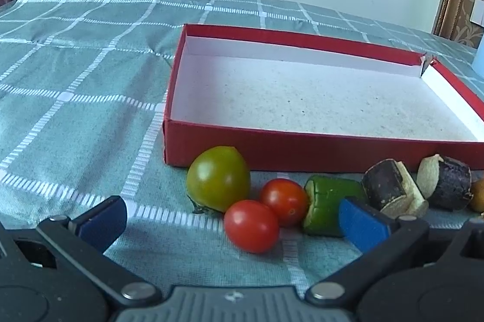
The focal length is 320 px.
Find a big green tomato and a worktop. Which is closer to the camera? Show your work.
Big green tomato: at (218, 178), depth ≈ 15.9 cm
Worktop: at (27, 115), depth ≈ 21.8 cm
Comparison: 15.9 < 21.8
Answer: big green tomato
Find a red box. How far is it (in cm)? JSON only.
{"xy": [329, 145], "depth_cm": 19.0}
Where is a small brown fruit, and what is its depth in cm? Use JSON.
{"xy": [483, 195], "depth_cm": 17.8}
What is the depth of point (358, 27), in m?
0.570
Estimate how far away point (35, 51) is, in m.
0.315
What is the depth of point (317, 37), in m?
0.349
